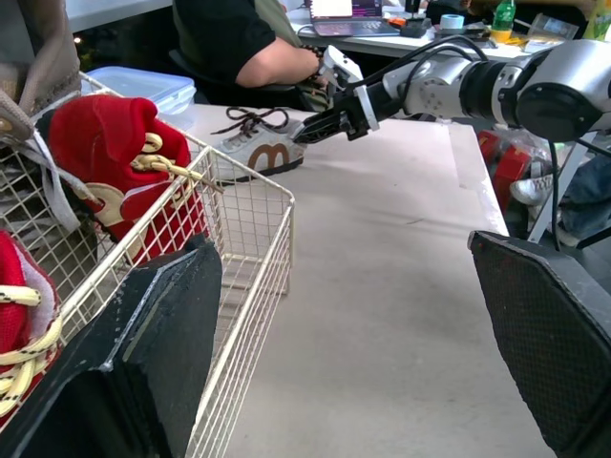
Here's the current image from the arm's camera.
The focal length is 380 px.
**Question:** The spot at pixel (179, 172) is how far from the camera?
(1) 5.1 centimetres
(2) 2.4 centimetres
(3) 10.8 centimetres
(4) 23.0 centimetres
**Answer:** 4

**Question:** Depth to the spot at pixel (291, 389), please.
(1) 27.7 centimetres
(2) 15.5 centimetres
**Answer:** 1

**Question:** More than 84 centimetres between the camera and the spot at pixel (320, 18)?
(1) No
(2) Yes
**Answer:** 2

